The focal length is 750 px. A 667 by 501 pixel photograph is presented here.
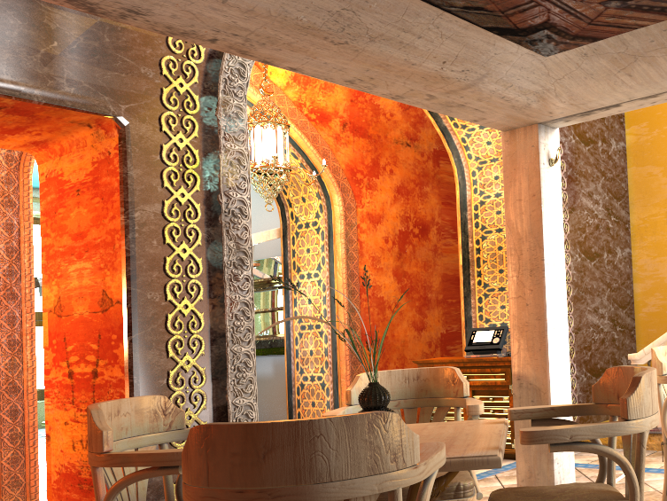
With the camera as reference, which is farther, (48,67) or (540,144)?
(48,67)

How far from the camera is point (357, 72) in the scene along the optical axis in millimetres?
3256

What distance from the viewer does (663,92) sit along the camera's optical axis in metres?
3.47

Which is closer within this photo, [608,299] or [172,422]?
[172,422]

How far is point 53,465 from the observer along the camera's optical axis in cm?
542

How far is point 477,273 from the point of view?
8.32 m

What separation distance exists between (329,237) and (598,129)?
3729mm

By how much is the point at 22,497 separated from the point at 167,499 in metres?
4.55

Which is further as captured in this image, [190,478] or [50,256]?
[50,256]

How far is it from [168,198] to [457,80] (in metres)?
2.29

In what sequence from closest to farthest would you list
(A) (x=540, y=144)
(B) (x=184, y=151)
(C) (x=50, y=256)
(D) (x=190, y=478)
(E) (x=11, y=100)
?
1. (D) (x=190, y=478)
2. (A) (x=540, y=144)
3. (E) (x=11, y=100)
4. (B) (x=184, y=151)
5. (C) (x=50, y=256)

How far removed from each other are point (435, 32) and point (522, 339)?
1.81m

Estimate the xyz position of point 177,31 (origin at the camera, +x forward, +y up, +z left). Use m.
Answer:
(2.88, 0.75, 0.53)

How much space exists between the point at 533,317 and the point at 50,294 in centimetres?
325

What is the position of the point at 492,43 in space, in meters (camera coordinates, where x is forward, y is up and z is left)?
(3.15, 0.86, -0.64)

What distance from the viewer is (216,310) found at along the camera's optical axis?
5139 millimetres

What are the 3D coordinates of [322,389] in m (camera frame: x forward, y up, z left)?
(10.19, -1.84, 0.10)

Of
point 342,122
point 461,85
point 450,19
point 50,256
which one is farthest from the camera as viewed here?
point 342,122

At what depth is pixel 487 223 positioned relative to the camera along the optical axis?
824 cm

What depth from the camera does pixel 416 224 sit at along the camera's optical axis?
11.1 m

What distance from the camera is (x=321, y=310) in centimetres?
1028

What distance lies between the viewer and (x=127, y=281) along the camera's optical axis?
4.82m

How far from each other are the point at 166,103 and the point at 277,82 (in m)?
4.80
